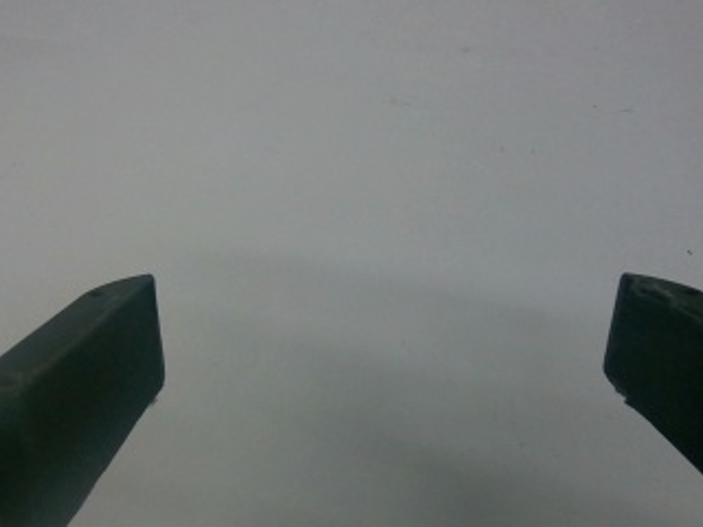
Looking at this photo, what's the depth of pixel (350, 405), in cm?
Relative to the camera, pixel (350, 405) sits at a depth of 14.4cm.
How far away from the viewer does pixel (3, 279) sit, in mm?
The camera is separated from pixel (3, 279) by 170mm.
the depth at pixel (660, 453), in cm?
From where the picture was taken, pixel (660, 453) is about 13.7cm away.
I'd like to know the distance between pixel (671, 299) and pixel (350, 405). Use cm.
Straight-line distance, pixel (671, 299) to pixel (350, 405): 9.1cm.
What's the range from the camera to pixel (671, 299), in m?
The depth of pixel (671, 299) is 0.081m.
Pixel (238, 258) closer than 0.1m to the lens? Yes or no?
no
